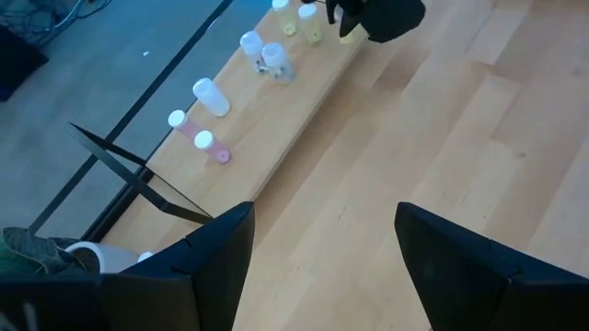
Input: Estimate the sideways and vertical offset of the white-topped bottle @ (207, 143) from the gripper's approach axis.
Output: 13.0cm to the left and 4.9cm down
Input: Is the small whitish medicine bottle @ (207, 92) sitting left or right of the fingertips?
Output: Left
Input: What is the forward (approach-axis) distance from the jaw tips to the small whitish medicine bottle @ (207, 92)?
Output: 35.4cm
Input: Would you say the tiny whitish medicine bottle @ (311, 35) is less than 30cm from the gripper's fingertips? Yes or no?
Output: No
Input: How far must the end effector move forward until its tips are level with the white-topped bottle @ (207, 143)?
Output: 28.5cm
